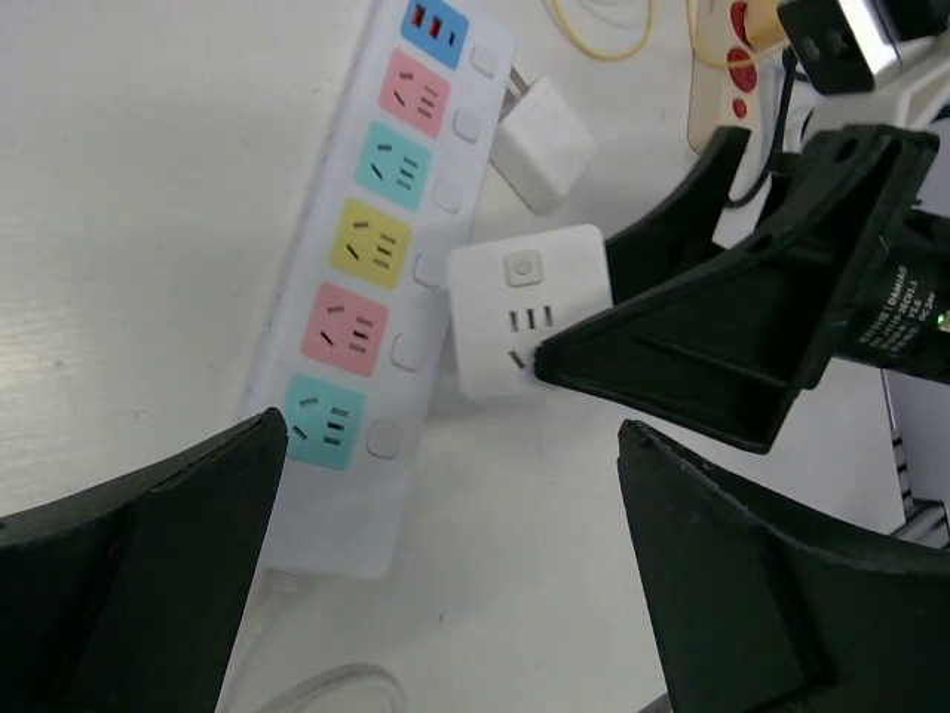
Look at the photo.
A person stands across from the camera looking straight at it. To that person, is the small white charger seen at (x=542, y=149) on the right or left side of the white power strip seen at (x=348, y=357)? Left.
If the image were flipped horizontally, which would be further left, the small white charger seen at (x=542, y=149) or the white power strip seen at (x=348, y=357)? The small white charger.
